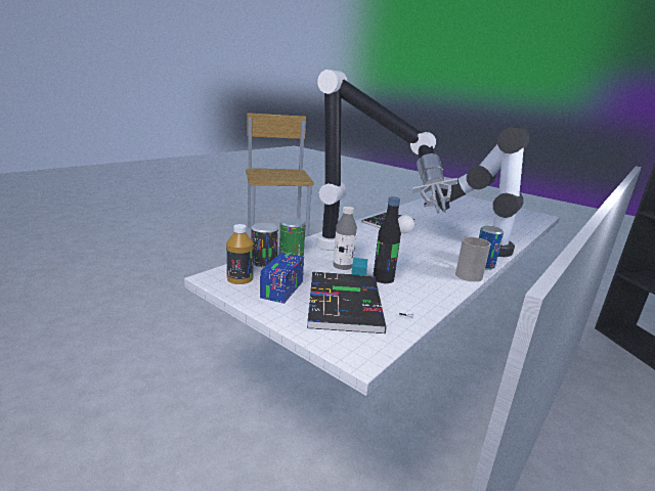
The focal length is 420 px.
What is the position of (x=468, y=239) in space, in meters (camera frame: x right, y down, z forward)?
(0.408, -0.016, 1.207)

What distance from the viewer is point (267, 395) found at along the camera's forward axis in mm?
1547

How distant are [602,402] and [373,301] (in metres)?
1.276

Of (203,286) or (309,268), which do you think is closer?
(203,286)

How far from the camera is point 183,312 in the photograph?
2.032 metres

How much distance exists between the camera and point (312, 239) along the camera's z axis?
139.3 centimetres

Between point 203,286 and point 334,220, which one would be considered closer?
point 203,286

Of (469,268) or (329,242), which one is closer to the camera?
(469,268)

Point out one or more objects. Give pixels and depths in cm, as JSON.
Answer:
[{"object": "bottle", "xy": [388, 244], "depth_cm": 108.4}, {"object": "box", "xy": [281, 277], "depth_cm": 96.3}, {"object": "mug", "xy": [472, 259], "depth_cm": 115.5}, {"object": "can", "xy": [264, 242], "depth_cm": 113.3}]

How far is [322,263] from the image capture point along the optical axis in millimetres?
1220

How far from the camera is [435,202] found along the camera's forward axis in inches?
45.57

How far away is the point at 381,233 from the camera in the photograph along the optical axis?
1.086 m

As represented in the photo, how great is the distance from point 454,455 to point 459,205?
3.558 feet

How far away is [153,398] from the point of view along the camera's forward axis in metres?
1.490

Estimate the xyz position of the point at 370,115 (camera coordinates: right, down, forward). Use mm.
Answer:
(126, -379, 1209)

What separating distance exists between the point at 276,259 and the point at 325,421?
2.357 feet

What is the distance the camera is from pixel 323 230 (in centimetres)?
131.6

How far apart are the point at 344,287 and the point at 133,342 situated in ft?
3.894
